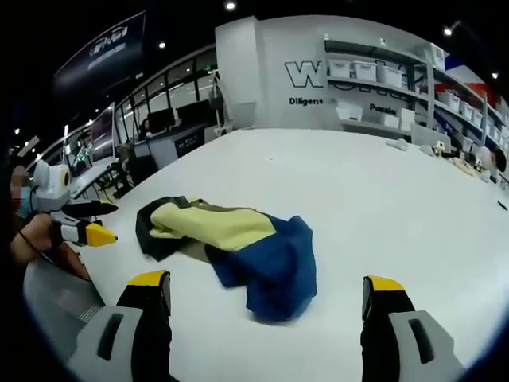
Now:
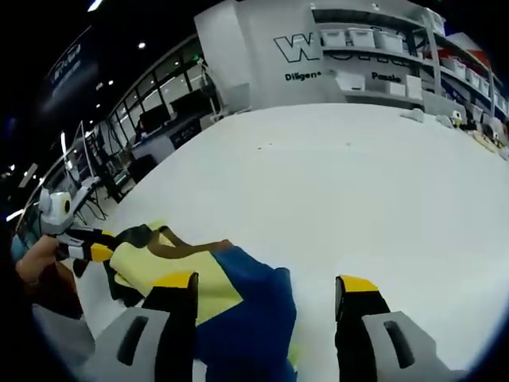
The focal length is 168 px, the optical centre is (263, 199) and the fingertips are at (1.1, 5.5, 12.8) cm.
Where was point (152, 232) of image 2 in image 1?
[190, 202]
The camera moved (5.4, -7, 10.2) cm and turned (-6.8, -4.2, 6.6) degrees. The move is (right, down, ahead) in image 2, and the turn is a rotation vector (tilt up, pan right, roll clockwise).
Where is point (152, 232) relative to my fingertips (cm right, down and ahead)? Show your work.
In image 1: (190, 202)
Lens distortion: too large to triangulate
Depth by eye ≈ 22.4 cm
Right of the camera ≈ -17.9 cm
Down from the camera ≈ 5.4 cm
From the fingertips = (right, down, depth) - fingertips = (-17.9, 5.4, 22.4) - (1.1, 5.5, 12.8) = (-19.0, -0.1, 9.6) cm
If I closed now, would that point be between the fingertips? no
